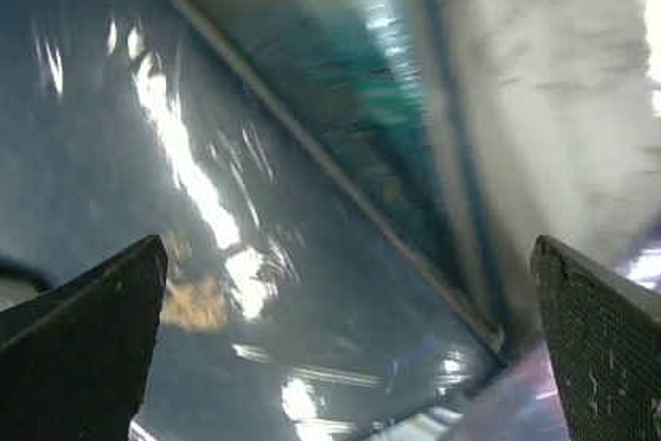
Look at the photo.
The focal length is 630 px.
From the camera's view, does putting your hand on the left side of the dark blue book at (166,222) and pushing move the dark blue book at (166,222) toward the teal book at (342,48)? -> yes
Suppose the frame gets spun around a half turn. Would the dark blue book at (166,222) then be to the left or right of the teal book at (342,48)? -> right
